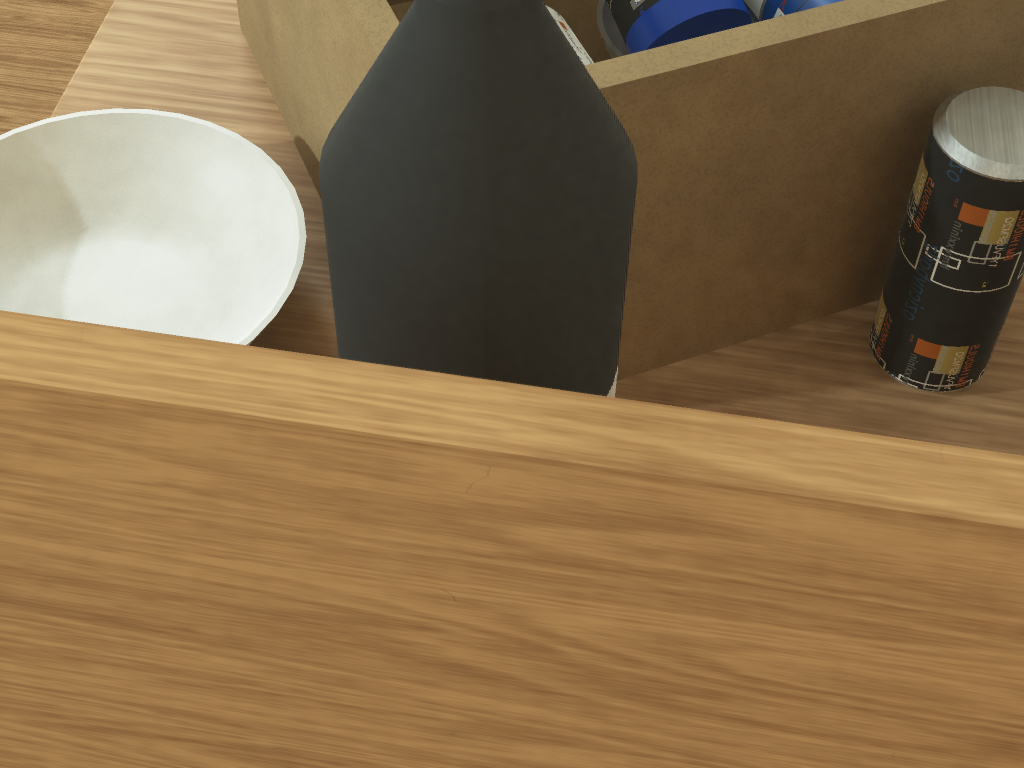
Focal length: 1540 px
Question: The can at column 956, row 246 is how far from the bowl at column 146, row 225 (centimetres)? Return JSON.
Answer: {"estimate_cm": 37.0}

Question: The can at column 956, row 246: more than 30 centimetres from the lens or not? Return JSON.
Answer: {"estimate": true}

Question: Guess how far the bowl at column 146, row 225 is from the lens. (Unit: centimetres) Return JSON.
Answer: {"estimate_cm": 72.8}

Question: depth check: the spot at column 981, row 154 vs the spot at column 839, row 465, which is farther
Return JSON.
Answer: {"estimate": "spot at column 981, row 154"}

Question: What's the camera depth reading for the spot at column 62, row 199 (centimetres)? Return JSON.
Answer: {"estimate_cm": 72.6}

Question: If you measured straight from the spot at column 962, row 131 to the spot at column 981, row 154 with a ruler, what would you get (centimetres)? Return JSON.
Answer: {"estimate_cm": 1.4}

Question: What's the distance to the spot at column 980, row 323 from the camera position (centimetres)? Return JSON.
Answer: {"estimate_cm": 63.7}

